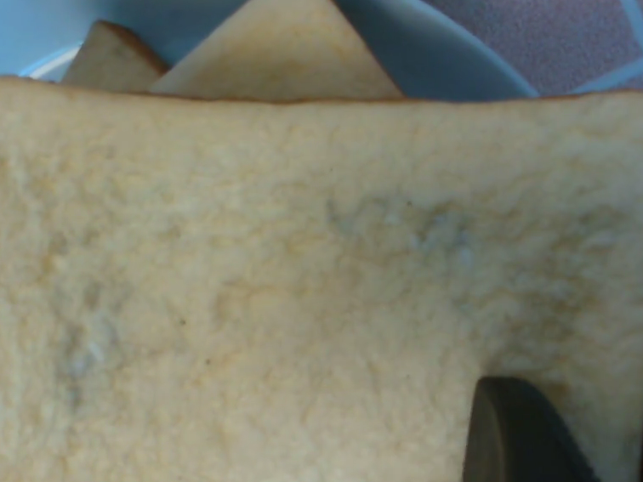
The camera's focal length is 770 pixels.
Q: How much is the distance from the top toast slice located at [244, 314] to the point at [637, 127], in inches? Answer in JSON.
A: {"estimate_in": 2.3}
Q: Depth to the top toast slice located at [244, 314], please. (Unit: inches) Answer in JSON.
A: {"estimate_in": 4.4}
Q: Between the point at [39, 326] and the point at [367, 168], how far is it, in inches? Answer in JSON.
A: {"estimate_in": 2.3}
